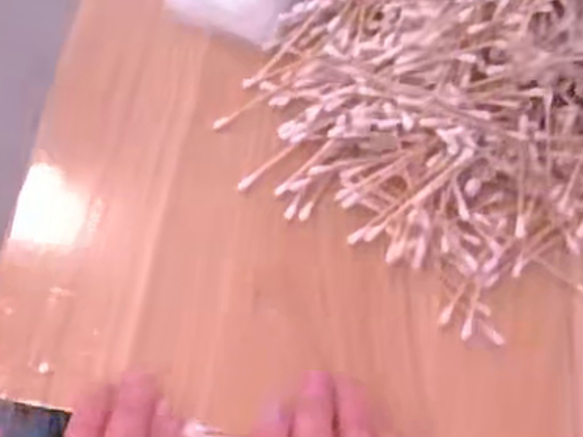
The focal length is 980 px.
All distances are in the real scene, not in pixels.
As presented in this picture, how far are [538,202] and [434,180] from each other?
56mm

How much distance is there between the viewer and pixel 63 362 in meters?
0.479

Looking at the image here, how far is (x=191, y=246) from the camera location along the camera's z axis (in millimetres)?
520

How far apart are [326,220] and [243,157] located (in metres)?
0.059

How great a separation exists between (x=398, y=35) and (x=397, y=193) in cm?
9.5

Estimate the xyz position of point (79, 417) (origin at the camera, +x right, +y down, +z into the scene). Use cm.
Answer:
(-9.7, 9.0, 44.7)

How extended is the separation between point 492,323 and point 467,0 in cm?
17.2

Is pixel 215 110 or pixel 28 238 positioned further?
pixel 215 110

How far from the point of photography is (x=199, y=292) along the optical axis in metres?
0.507

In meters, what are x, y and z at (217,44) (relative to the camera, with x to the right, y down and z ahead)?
(-0.045, -0.105, 0.586)

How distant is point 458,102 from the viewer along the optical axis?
53.3cm

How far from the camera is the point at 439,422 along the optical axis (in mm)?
485

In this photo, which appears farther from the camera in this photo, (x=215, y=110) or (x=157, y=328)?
(x=215, y=110)

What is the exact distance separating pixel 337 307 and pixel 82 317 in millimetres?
129

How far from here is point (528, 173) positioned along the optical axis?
0.543 meters

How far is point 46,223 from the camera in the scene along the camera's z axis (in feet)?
1.685

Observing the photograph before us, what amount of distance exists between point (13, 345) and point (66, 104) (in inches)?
5.90

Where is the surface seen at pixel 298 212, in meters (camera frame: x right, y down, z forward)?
(0.003, -0.004, 0.531)

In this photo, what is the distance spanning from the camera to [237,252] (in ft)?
1.707

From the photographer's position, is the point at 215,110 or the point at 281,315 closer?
the point at 281,315

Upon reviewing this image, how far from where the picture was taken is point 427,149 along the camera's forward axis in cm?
53.2
